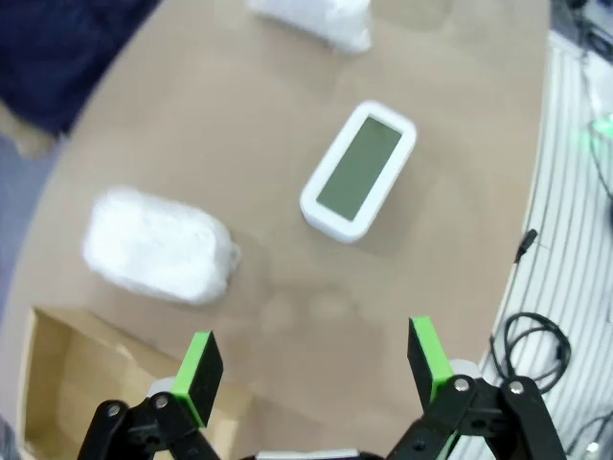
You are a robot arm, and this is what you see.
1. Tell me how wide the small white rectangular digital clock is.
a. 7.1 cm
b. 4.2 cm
a
